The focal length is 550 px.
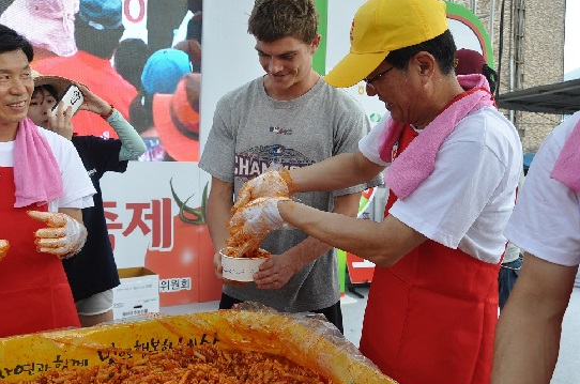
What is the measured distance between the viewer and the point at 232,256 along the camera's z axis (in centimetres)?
159

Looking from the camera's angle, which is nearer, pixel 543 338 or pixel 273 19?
pixel 543 338

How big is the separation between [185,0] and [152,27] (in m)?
0.33

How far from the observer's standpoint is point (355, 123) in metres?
1.90

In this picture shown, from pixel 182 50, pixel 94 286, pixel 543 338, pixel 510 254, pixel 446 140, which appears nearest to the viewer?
pixel 543 338

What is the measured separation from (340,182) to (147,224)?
2726mm

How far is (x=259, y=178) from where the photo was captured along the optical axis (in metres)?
1.65

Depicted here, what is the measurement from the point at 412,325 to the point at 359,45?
2.26 feet

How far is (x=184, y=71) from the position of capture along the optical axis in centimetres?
423

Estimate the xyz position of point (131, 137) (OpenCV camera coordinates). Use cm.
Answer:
(-76, -26, 264)

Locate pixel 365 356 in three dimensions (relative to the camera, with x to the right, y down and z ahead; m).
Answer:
(0.20, 0.43, 1.44)

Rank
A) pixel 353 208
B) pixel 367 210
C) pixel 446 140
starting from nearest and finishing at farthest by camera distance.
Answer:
pixel 446 140, pixel 353 208, pixel 367 210

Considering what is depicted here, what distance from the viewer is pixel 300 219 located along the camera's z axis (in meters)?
1.46

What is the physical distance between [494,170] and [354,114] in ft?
2.37

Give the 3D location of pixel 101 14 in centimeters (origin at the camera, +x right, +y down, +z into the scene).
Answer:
(-133, -125, 388)

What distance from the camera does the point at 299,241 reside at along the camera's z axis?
188 centimetres

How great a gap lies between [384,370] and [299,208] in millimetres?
473

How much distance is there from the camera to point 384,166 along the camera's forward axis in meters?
1.76

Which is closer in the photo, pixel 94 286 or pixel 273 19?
pixel 273 19

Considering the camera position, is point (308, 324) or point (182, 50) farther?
point (182, 50)

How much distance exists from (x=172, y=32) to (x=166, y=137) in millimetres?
788

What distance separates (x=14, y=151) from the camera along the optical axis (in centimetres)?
172

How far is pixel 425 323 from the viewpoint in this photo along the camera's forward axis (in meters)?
1.33
